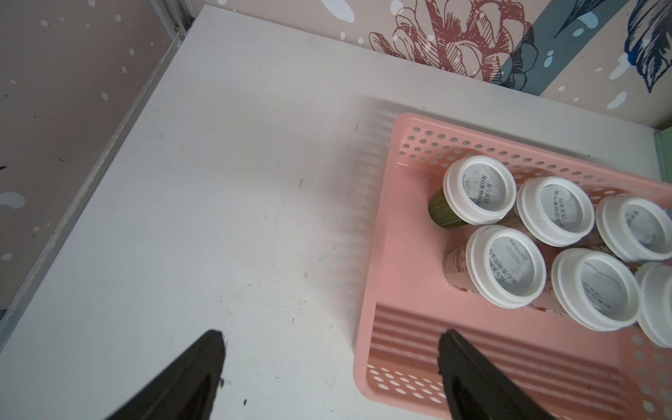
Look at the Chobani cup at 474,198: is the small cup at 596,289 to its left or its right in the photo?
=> Right.
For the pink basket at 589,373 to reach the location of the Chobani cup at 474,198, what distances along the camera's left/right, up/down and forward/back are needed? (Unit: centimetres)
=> 15 cm left; 19 cm up; 2 cm back.
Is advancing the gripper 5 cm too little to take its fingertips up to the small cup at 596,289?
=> Yes.
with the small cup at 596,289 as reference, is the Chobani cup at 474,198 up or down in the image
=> Up.
